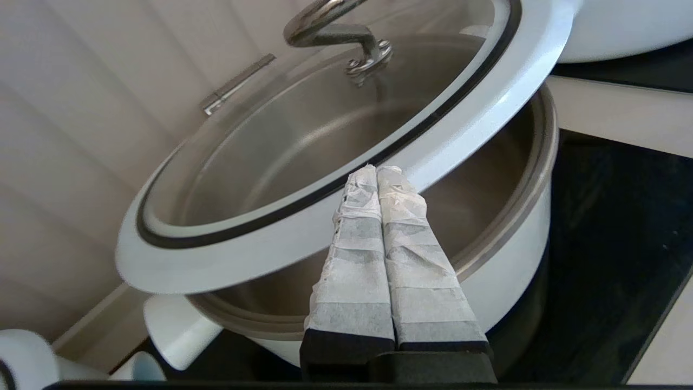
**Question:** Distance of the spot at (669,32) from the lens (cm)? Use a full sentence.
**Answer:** The spot at (669,32) appears at a camera distance of 35.8 cm.

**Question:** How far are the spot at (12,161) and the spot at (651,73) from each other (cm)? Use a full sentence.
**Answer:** The vector from the spot at (12,161) to the spot at (651,73) has a length of 64.0 cm.

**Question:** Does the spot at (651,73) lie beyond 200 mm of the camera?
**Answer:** Yes

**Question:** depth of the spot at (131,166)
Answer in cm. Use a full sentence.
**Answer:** The spot at (131,166) sits 41.5 cm from the camera.

